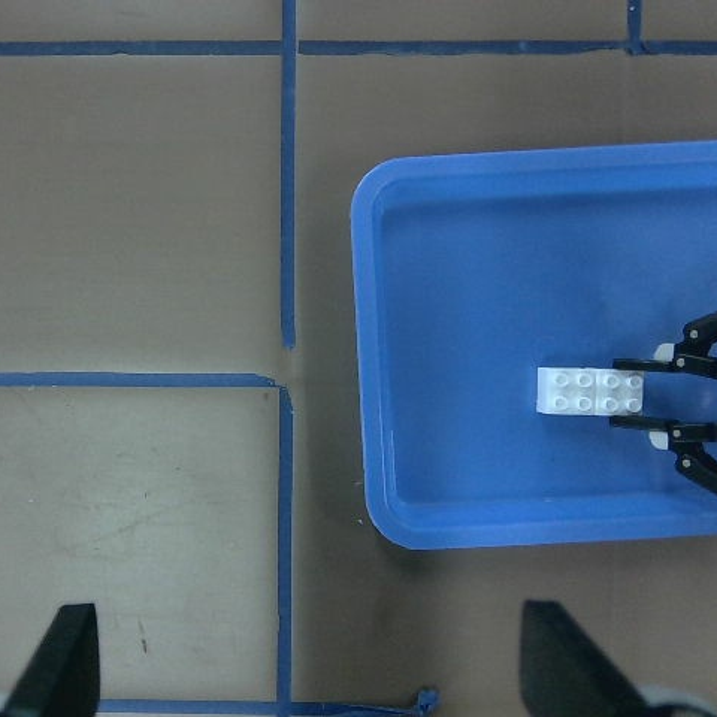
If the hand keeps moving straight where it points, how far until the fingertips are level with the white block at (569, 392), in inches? ~12.7 inches.
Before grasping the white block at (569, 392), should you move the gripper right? Yep.
